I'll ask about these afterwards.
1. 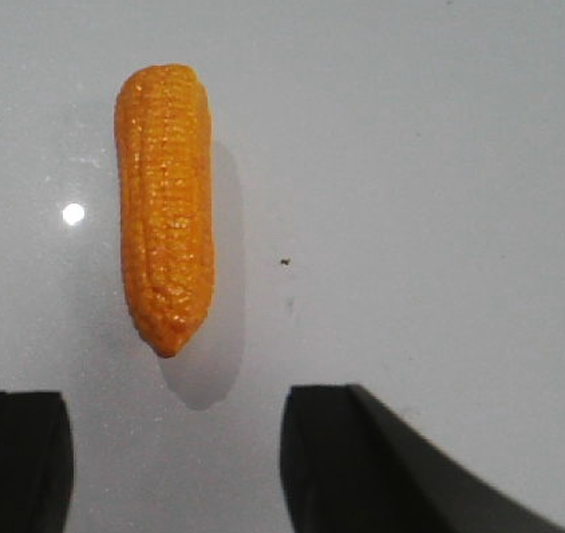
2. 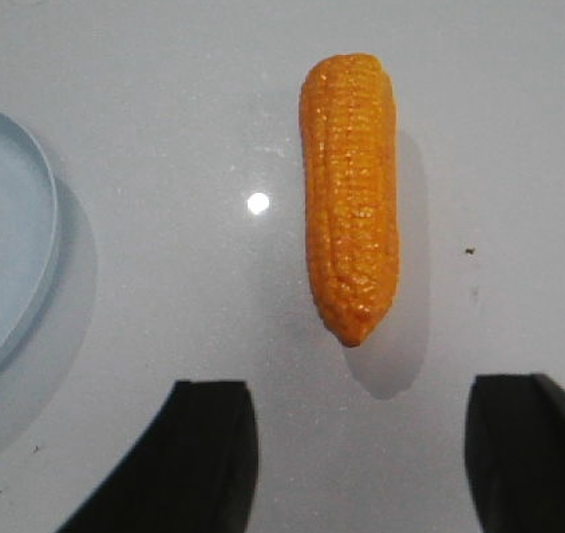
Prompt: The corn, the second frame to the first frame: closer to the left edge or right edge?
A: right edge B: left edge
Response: B

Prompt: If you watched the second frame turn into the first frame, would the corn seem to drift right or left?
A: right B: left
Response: B

